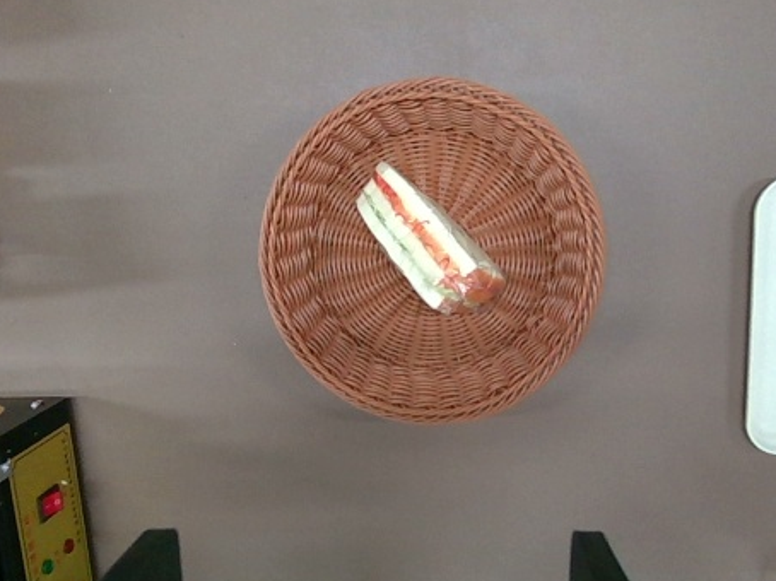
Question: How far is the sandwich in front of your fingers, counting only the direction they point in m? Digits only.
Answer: 0.36

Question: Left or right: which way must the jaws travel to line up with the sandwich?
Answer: right

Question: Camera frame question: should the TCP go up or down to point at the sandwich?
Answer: up

